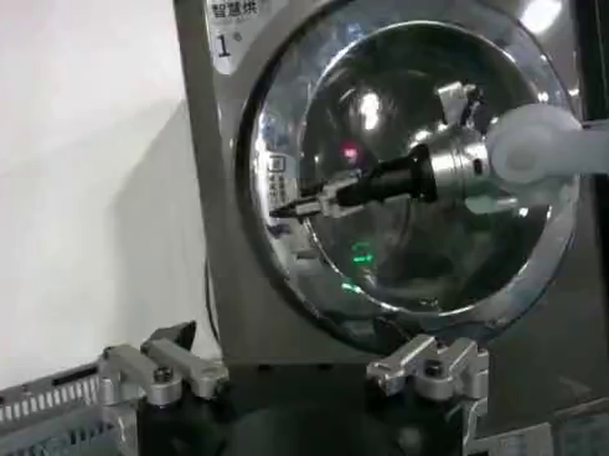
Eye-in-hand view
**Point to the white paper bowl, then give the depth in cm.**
Not in this picture.

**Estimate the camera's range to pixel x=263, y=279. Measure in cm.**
60 centimeters.

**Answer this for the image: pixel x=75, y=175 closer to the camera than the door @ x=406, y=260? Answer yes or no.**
No.

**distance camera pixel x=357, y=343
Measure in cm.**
61 centimeters.

